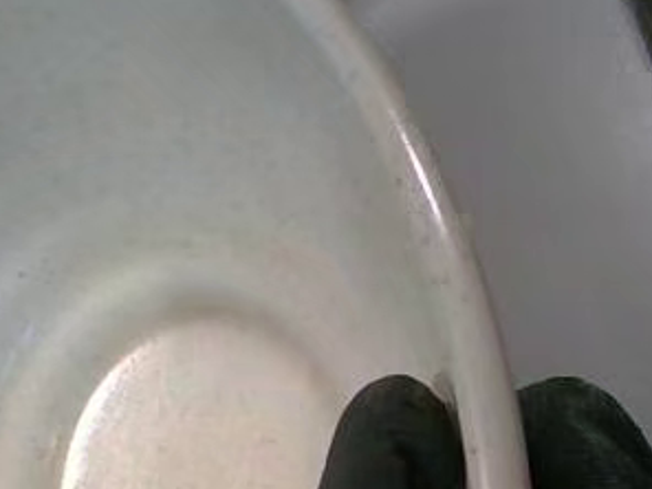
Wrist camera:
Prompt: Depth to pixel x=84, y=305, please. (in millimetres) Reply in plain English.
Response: Seen from the camera, pixel x=84, y=305 lies at a depth of 159 mm.

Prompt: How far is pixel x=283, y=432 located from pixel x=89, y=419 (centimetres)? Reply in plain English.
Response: Pixel x=283, y=432 and pixel x=89, y=419 sit about 4.4 cm from each other.

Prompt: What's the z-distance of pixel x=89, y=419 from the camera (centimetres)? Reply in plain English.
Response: From where the picture was taken, pixel x=89, y=419 is about 15.8 cm away.

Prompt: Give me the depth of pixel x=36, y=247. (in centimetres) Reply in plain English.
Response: The range from the camera to pixel x=36, y=247 is 15.9 cm.

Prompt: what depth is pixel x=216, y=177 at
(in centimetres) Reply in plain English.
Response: Seen from the camera, pixel x=216, y=177 lies at a depth of 13.4 cm.

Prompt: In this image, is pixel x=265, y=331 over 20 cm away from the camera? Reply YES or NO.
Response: NO.

